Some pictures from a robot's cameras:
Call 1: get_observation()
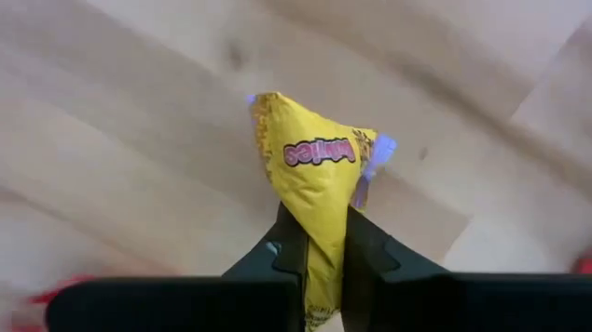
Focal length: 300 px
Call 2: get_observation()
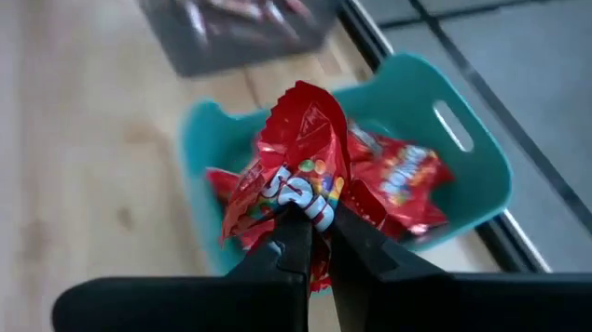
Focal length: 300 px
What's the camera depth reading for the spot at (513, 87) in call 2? 152.4cm or so.
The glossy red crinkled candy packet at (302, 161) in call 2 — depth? About 10.7cm.
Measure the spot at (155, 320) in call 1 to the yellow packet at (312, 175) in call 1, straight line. About 5.3cm.
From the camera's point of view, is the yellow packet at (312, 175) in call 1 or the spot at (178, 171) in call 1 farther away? The spot at (178, 171) in call 1 is the more distant one.
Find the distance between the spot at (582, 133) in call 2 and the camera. Maybe 142.6cm.
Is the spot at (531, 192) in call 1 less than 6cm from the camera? No.
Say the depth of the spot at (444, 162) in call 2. It's roughly 24.8cm from the lens.
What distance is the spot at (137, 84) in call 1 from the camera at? 12.3cm, roughly.
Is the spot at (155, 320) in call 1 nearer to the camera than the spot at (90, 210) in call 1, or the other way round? The spot at (155, 320) in call 1.
